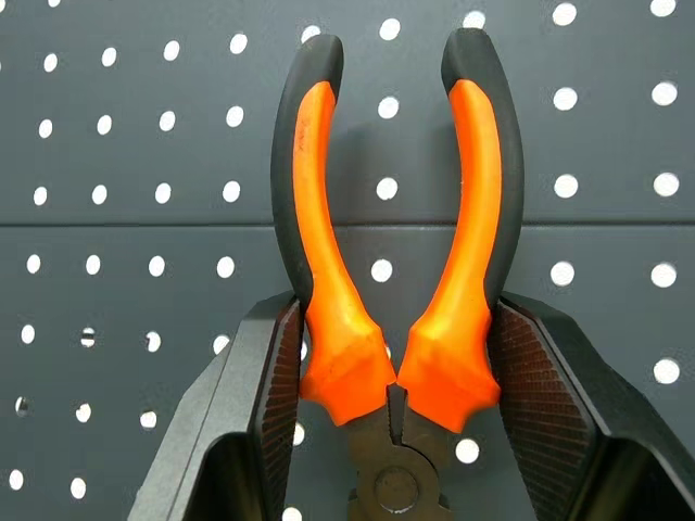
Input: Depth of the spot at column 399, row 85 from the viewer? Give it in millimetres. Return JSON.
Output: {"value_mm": 134}
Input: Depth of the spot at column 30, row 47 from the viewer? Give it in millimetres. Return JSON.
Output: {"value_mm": 167}
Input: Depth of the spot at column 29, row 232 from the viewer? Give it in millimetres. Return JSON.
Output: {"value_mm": 153}
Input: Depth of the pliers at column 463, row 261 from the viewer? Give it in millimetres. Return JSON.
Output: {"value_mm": 84}
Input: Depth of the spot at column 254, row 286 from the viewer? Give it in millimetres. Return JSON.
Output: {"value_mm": 131}
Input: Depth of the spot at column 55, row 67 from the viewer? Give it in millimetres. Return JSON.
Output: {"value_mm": 163}
